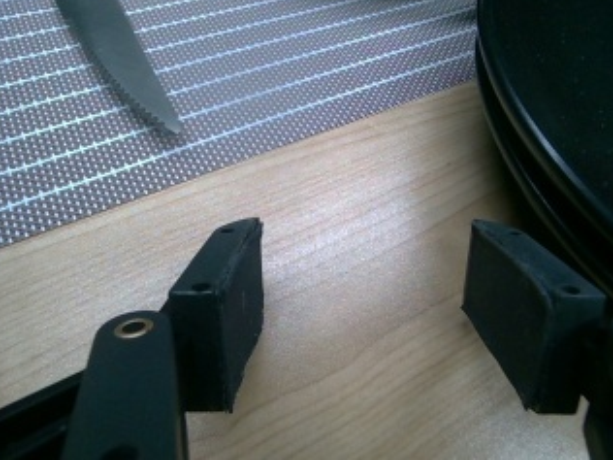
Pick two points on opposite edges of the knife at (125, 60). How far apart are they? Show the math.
True size ≈ 1.7 cm
Edges: (100, 74), (143, 52)
Size in the image = √((143 − 100)² + (74 − 52)²) = 48 px
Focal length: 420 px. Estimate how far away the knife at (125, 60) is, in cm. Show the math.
Distance = focal length × true size ÷ size in the image = 420 × 1.7 ÷ 48 = 14.9 cm
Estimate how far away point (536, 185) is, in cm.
10.3
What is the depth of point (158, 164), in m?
0.128
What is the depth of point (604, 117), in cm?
12.6
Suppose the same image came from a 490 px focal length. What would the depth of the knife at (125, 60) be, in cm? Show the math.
Distance = focal length × true size ÷ size in the image = 490 × 1.7 ÷ 48 = 17.4 cm
